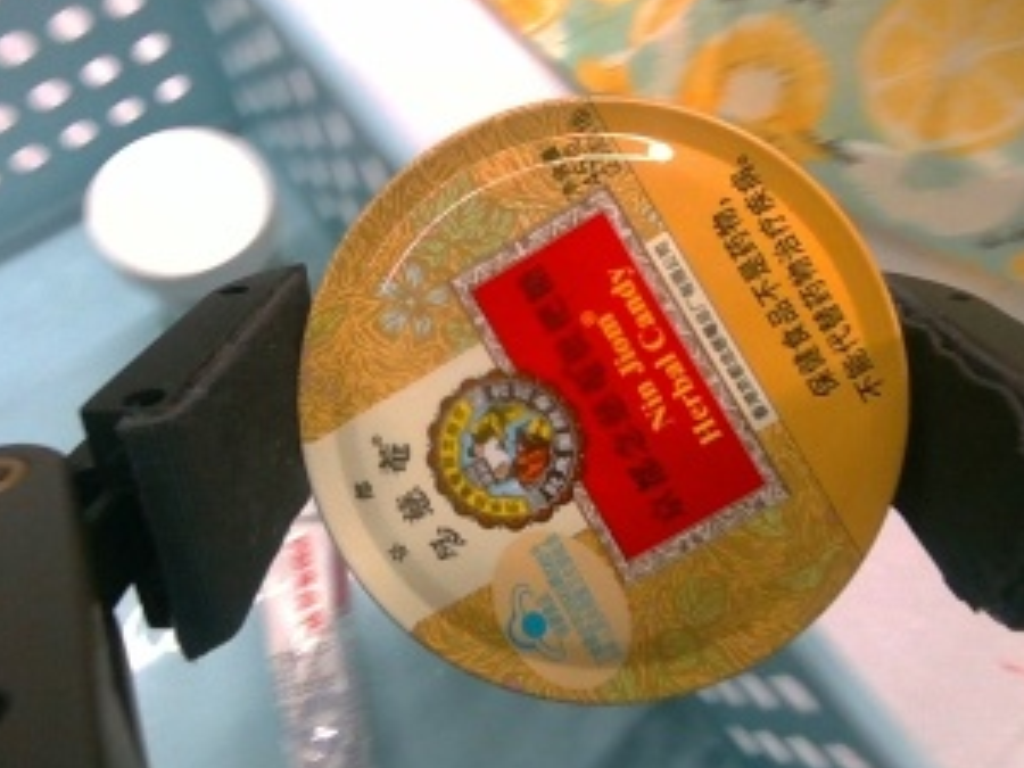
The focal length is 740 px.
- How far is the round gold candy tin from me, looking through this camera?
- 7.8 centimeters
- What's the actual width across the white round lid?
- 4.1 centimeters
- Let me know the depth of the white round lid.
- 17.0 centimeters
